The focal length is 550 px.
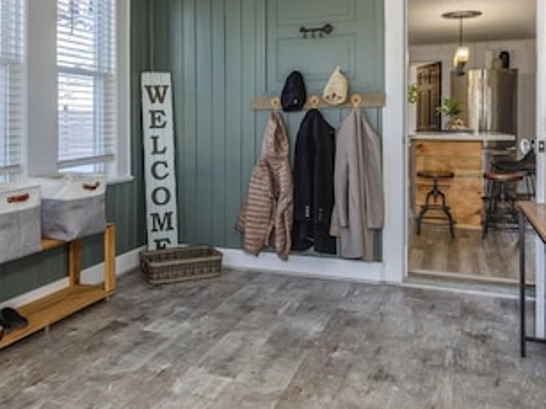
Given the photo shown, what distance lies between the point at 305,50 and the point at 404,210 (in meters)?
1.39

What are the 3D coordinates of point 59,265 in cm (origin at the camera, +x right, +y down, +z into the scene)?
(-139, 39, 358)

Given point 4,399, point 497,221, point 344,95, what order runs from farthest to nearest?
point 497,221 > point 344,95 > point 4,399

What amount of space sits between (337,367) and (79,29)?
2.70 metres

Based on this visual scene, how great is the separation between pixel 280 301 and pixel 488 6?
475cm

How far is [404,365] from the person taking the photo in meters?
2.78

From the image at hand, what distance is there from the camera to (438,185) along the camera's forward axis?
248 inches

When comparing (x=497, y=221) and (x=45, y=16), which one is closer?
(x=45, y=16)

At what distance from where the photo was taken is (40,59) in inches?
128

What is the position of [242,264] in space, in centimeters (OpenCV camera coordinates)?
(-25, 46, 445)

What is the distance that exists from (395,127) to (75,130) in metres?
2.25

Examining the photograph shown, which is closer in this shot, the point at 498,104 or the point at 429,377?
the point at 429,377

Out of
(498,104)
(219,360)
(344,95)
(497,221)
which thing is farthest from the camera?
(498,104)

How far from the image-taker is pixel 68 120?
11.9 feet

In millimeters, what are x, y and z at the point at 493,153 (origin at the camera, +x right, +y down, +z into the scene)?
(2775, -671, 7201)

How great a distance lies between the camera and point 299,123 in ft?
13.7

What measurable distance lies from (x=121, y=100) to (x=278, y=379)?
8.09ft

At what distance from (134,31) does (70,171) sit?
4.35ft

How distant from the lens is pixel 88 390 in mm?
2452

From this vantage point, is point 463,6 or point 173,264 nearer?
point 173,264

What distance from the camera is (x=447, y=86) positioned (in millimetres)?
9337

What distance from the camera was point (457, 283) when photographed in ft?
13.3

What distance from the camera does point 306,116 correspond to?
408 centimetres
